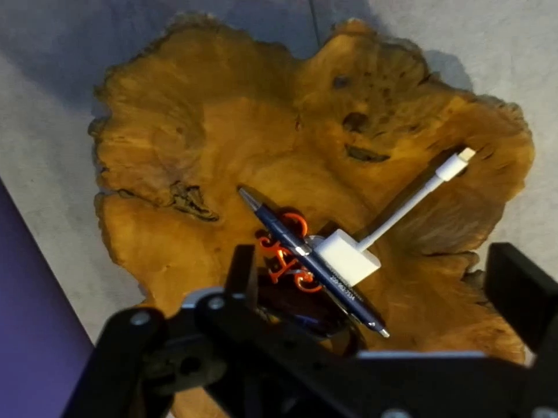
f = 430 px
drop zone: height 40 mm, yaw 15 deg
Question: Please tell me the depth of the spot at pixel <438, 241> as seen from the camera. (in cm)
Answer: 23.3 centimeters

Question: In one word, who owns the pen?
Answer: Unknown

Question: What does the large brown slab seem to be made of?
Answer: It seems to be made of wood.

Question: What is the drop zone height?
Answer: 40 mm

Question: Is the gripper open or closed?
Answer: The gripper is open.

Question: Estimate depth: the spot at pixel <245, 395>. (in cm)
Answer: 9.8 centimeters

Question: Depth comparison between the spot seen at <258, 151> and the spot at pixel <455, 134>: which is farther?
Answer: The spot seen at <258, 151>

